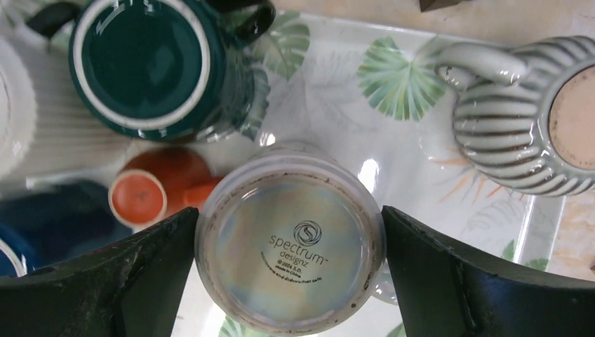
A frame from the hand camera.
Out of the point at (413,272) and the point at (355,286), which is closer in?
The point at (413,272)
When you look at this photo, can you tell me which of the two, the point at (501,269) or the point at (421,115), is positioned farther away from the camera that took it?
The point at (421,115)
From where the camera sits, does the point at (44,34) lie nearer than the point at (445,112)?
Yes
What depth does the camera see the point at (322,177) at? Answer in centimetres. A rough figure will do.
13cm
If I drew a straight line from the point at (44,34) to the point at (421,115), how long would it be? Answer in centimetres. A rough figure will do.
25cm
